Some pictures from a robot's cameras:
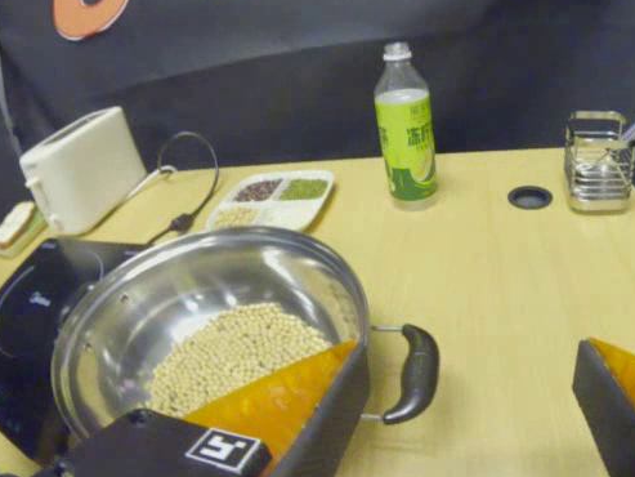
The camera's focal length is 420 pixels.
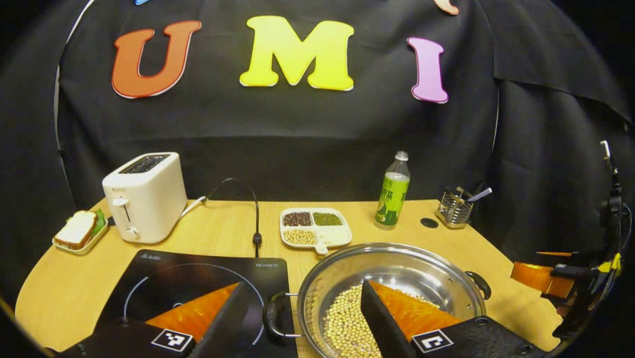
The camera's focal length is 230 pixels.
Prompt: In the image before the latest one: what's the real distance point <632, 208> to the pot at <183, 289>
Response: 49.9 centimeters

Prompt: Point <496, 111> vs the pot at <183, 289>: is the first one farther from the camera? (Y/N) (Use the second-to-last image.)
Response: Y

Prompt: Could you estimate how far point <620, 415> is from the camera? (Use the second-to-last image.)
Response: 8.0 centimeters

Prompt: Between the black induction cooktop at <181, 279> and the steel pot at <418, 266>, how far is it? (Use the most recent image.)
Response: 35.2 centimeters

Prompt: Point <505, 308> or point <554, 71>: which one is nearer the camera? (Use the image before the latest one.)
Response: point <505, 308>

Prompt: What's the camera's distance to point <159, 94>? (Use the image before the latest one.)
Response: 80.0 centimeters

